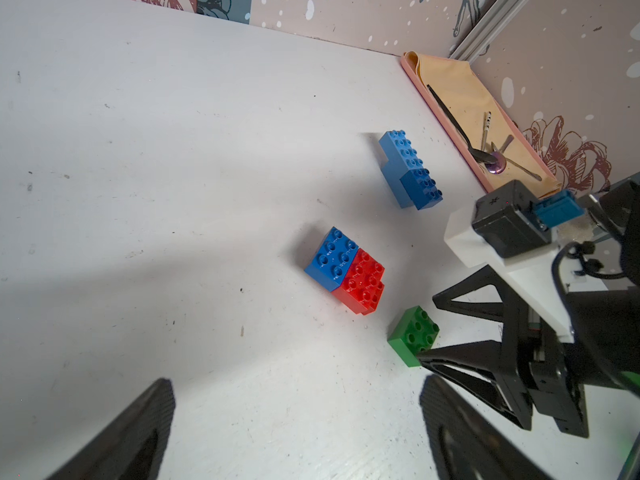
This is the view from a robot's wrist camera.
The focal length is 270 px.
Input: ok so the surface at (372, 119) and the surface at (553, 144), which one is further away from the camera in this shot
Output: surface at (553, 144)
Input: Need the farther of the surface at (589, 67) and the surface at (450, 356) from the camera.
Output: surface at (589, 67)
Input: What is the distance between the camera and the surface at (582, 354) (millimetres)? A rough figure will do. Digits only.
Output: 200
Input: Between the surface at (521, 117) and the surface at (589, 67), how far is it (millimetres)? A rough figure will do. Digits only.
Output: 125
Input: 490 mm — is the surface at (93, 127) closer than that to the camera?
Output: Yes
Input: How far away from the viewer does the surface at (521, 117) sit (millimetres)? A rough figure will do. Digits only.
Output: 678
